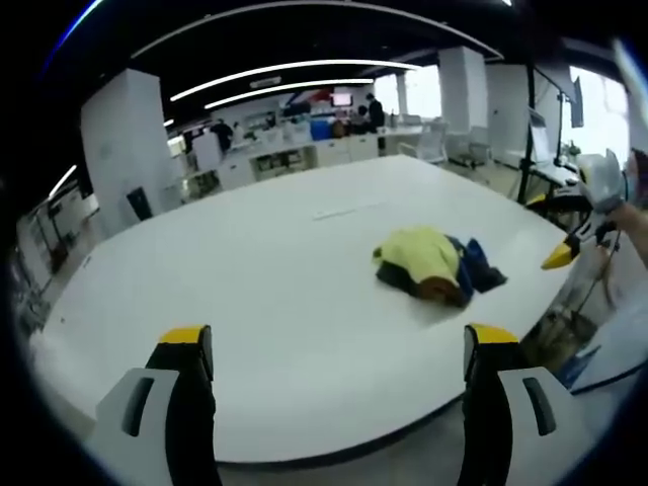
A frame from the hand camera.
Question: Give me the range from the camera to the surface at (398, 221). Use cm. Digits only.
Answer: 59.0

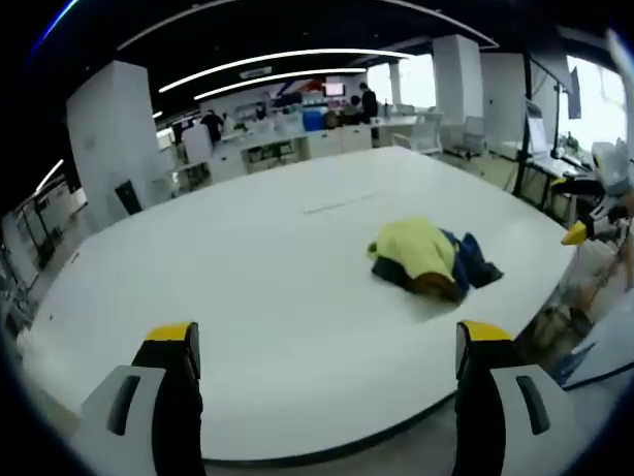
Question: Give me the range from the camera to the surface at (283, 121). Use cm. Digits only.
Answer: 227.7

